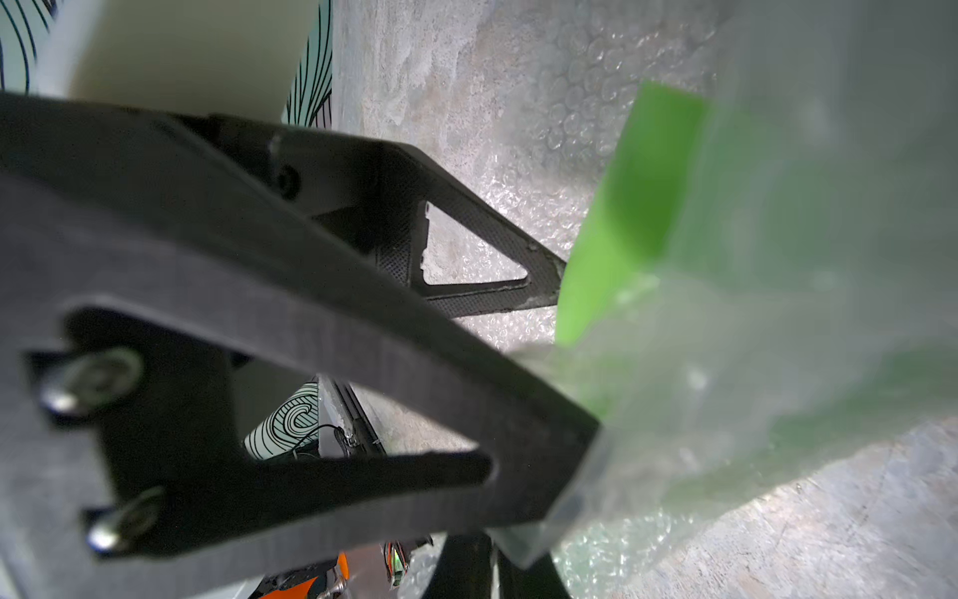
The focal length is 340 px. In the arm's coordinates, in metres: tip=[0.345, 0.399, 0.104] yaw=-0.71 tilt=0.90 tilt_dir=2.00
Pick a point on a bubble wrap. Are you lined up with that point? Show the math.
Bubble wrap: at (523, 539)
Spot straight below the gripper: (643, 394)
Gap right in the picture ≈ 0.026 m, ignoring height (the point only appears left of the landing spot because of the viewpoint)
Gap up in the picture ≈ 0.010 m, ignoring height (the point only appears below the landing spot because of the viewpoint)
Picture right, in the arm's axes = (cos(yaw), sin(yaw)) = (cos(-0.71), sin(-0.71)) = (0.758, -0.652)
Picture up, in the arm's axes = (-sin(yaw), cos(yaw)) = (0.652, 0.758)
Move = gap right × picture right + gap up × picture up = 0.026 × (0.758, -0.652) + 0.010 × (0.652, 0.758) = (0.026, -0.009) m
Target = tip + move = (0.345, 0.399) + (0.026, -0.009) = (0.371, 0.390) m
Distance to move = √(0.026² + (-0.009)²) = 0.028 m
Lined up (within 0.02 m)? 0.028 ≥ 0.02, so no
